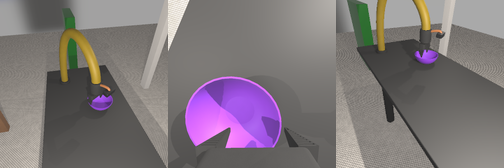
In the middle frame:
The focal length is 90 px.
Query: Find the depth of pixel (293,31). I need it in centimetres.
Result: 18.4 centimetres
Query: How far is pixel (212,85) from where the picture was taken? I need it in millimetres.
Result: 173 millimetres
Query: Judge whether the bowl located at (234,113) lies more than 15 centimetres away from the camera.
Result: yes
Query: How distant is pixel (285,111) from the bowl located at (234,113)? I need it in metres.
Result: 0.121 metres
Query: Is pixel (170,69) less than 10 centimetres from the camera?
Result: no
